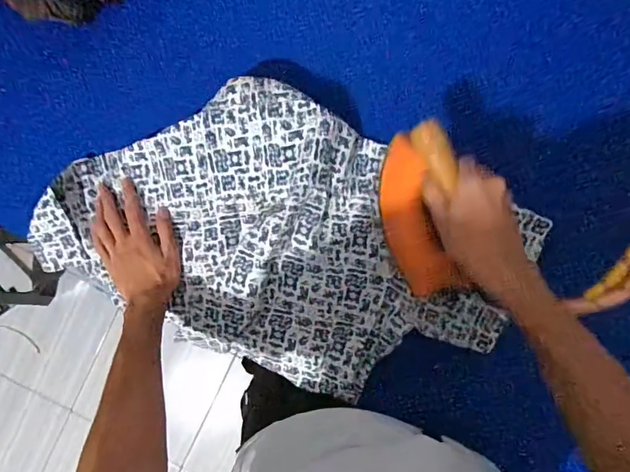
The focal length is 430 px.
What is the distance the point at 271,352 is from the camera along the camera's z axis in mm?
545

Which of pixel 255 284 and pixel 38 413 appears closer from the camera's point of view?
pixel 255 284

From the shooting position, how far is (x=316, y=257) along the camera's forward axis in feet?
1.785

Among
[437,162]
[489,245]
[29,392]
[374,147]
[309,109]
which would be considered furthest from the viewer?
[29,392]

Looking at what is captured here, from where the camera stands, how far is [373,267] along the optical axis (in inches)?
21.68

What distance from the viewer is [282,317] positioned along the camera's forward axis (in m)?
0.530

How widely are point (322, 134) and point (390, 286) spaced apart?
0.671 feet

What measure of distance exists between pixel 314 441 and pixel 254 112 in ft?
1.252

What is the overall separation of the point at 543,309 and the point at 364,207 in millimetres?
241

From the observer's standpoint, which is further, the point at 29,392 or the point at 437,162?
the point at 29,392

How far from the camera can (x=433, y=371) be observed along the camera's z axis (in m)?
0.540

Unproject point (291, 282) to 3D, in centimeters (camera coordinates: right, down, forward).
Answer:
(-3.0, 5.8, 53.2)

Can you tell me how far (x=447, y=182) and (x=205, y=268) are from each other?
302 mm

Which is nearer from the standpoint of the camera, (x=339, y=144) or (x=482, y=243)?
(x=482, y=243)

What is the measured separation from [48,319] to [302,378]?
1167 mm

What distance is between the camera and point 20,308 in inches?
52.24

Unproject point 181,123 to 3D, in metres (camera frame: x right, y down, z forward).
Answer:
(-0.161, -0.135, 0.524)

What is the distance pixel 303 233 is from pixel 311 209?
3.2 cm

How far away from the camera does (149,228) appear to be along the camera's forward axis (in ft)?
1.821

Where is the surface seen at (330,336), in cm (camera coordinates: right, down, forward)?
(1.9, 12.7, 54.2)

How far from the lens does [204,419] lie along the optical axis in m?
1.328

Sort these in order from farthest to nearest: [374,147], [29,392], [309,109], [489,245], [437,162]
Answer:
[29,392] > [374,147] > [309,109] > [437,162] > [489,245]

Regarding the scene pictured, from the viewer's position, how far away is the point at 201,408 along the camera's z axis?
1.344 metres
